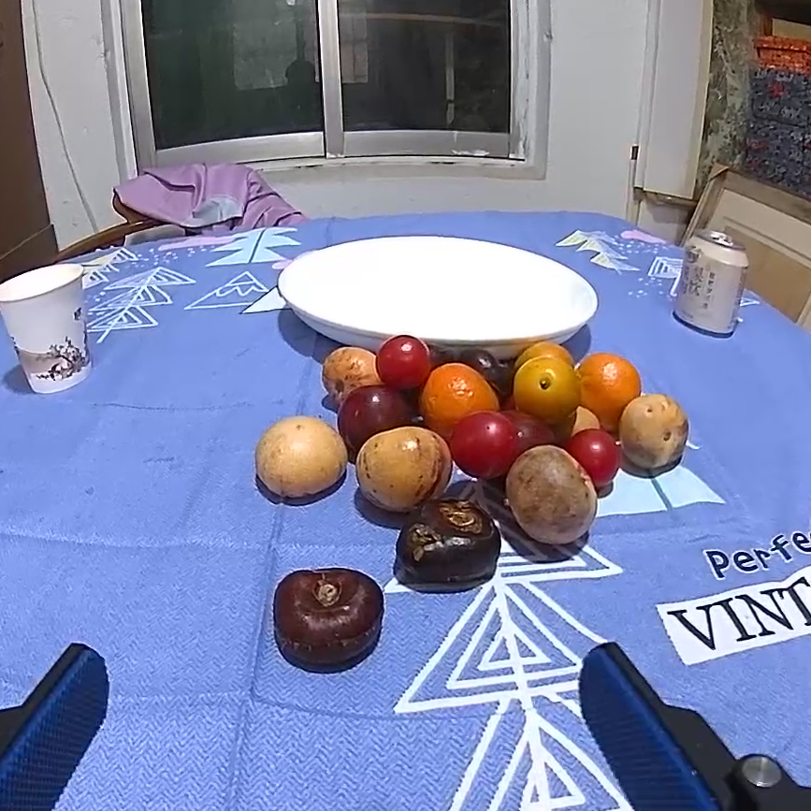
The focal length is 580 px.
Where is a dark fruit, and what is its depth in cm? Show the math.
Position in the image: (327, 615)
Edges: (273, 618), (382, 618)
Apparent span = 382 - 273 = 109 px
True span ≈ 4.0 cm
Distance = focal length * true span / apparent span = 580 * 4.0 / 109 = 21.3 cm
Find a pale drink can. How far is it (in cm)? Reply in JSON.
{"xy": [706, 302], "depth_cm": 43.1}
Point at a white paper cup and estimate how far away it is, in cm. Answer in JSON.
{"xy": [36, 302], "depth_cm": 34.6}
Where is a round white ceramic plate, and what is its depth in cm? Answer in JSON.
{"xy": [441, 289], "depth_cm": 49.7}
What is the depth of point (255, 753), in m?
0.18
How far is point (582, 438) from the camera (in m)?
0.28
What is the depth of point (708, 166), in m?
1.27
